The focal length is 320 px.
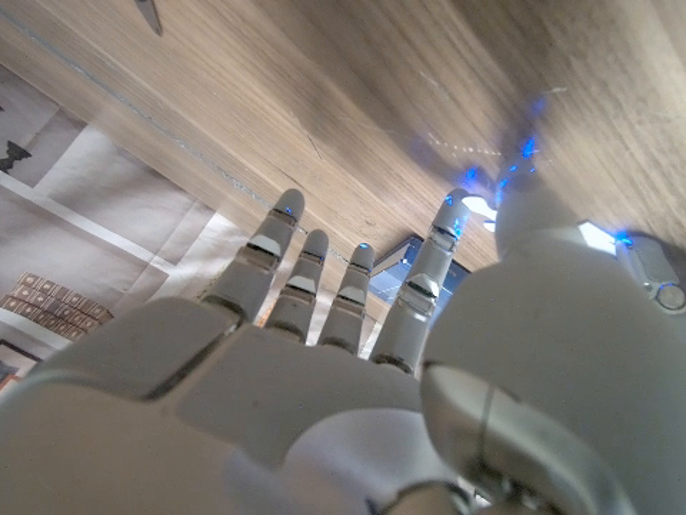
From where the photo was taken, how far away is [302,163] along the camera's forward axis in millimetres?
251

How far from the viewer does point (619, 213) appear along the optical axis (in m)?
0.122

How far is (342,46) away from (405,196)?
0.093m

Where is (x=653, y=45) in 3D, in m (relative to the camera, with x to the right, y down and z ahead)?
(0.081, -0.051, 0.076)

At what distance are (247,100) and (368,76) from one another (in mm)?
108

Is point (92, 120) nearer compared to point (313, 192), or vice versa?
point (313, 192)

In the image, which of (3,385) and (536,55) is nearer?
(536,55)

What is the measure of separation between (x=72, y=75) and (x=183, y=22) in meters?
0.292

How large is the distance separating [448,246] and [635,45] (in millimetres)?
86

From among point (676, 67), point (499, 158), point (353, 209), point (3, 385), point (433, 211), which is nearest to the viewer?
point (676, 67)

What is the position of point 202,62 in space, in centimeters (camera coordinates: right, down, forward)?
(-8.5, -11.0, 21.0)

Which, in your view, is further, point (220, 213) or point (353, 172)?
point (220, 213)

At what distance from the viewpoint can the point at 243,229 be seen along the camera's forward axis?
2.080 feet

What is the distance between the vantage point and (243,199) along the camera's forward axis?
0.442 meters

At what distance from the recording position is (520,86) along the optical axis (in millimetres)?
105

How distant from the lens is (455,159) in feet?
0.498

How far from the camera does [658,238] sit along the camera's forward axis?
0.120 meters

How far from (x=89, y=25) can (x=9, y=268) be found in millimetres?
461

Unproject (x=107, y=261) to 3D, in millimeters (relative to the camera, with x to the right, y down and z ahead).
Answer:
(-387, 7, 579)

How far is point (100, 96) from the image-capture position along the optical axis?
0.399 m

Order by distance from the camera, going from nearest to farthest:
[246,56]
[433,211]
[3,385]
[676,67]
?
[676,67] < [246,56] < [433,211] < [3,385]

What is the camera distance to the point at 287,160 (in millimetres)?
261

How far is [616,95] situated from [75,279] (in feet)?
2.309
